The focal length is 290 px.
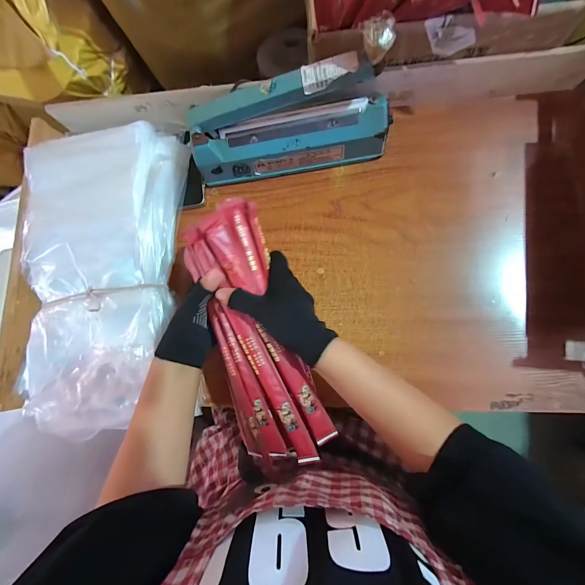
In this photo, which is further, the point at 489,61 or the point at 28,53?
the point at 28,53

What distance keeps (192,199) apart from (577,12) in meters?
0.58

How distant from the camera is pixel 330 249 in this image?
47.6cm

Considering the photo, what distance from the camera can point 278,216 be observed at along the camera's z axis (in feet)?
1.61

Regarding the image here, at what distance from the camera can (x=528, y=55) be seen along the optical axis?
16.09 inches

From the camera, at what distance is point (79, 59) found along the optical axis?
1.758 ft

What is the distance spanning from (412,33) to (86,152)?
50.6 cm

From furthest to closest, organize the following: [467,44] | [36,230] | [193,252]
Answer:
[36,230], [467,44], [193,252]

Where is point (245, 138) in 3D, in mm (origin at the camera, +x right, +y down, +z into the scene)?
(-71, -233, 436)

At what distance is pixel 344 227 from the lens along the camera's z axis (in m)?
0.48

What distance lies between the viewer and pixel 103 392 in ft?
1.43

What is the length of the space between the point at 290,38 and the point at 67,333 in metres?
0.68

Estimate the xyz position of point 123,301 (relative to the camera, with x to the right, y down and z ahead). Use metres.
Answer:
(-0.256, 0.013, 0.437)

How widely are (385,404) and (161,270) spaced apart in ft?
1.25

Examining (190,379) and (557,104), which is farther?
(557,104)

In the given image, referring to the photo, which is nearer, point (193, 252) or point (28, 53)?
point (193, 252)

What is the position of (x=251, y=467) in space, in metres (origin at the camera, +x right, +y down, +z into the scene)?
(-0.056, 0.242, 0.397)

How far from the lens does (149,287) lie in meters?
0.45

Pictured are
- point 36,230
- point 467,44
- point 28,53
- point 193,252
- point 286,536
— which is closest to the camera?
point 286,536

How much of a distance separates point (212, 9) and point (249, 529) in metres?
0.77

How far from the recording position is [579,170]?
17.10 inches

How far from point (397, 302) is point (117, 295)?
436 mm

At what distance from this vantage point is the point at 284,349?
0.35 meters
